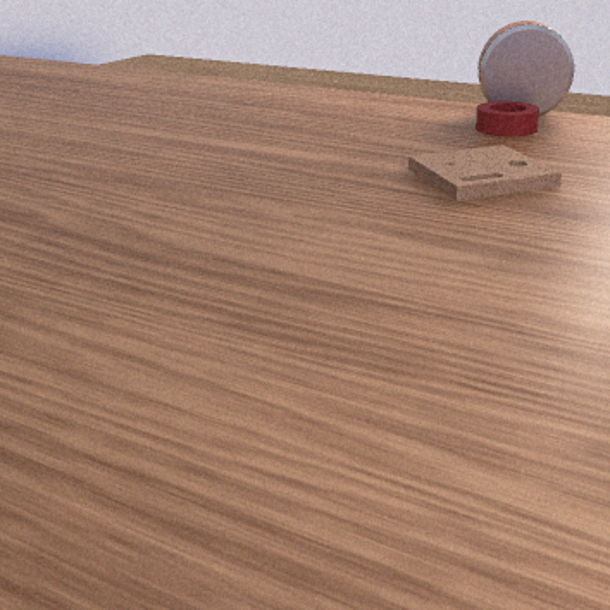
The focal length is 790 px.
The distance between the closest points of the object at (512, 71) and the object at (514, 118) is 5mm.
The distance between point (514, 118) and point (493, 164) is 122mm.
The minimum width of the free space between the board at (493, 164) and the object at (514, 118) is 65mm.
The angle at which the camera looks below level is 27°.
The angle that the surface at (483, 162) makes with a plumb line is 90°.
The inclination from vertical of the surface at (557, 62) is 0°.
